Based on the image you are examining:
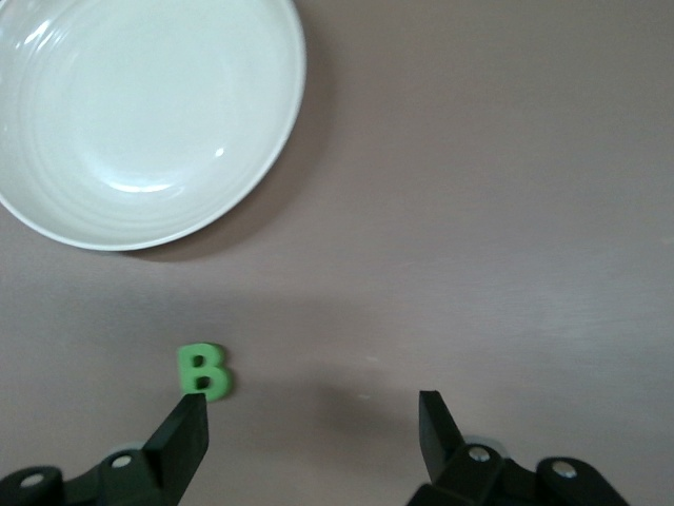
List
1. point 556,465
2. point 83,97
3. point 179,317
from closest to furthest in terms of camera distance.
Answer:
1. point 556,465
2. point 179,317
3. point 83,97

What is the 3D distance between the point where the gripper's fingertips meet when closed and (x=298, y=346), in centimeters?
6.8

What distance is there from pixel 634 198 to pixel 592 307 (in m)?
0.066

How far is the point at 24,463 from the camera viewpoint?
0.775 ft

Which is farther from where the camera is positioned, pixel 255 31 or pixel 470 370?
pixel 255 31

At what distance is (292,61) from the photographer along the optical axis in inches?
8.91

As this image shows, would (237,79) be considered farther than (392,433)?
Yes

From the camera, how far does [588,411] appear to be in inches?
8.33

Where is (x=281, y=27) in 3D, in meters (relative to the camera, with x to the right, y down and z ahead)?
(-0.034, -0.132, 0.235)

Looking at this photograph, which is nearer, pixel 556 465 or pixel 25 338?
pixel 556 465

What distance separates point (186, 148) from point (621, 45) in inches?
10.47

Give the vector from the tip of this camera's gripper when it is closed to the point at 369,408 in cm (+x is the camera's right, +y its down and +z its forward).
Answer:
(2.7, 2.4, 5.8)

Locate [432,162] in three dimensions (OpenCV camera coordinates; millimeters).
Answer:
(54, -54, 238)

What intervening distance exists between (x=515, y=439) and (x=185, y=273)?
0.674 feet

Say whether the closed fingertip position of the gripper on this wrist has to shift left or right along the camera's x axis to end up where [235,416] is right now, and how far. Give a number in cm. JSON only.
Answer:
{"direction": "left", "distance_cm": 4.8}

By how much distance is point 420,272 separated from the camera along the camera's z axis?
0.753 feet

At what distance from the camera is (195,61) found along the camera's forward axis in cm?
25.6

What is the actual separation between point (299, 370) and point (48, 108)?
0.759 ft

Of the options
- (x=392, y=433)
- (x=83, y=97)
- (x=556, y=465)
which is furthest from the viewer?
(x=83, y=97)

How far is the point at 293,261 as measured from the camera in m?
0.237

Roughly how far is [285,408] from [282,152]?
0.149 metres

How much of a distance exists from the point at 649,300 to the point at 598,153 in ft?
0.281

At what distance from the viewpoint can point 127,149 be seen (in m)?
0.253

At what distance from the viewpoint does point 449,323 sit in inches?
8.84

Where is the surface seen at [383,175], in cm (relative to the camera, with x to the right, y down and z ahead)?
(2.6, -4.6, 23.9)

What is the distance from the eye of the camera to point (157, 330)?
0.785 feet

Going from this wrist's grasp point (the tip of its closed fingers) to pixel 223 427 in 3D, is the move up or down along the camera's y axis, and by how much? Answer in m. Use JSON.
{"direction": "down", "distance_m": 0.037}
